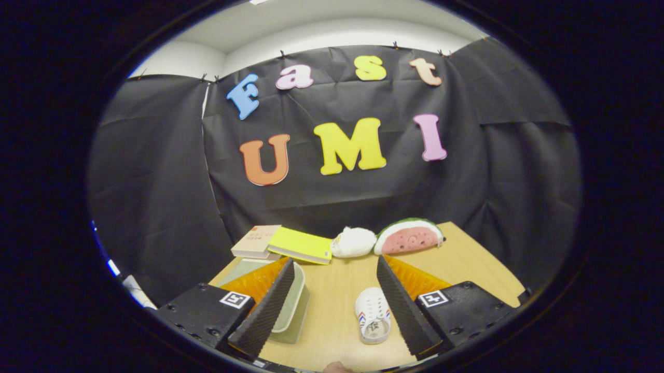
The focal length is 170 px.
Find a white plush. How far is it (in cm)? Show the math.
Location: (354, 242)
Edges: (332, 242), (375, 242)
Apparent size = 375 - 332 = 43 px
Real size ≈ 16.6 cm
Distance from the camera = focal length × real size / apparent size = 170 × 16.6 / 43 = 65.6 cm
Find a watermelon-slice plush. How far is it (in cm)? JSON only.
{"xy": [411, 234], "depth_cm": 57.3}
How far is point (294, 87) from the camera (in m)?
0.716
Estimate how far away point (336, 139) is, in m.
0.784
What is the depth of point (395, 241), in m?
0.585
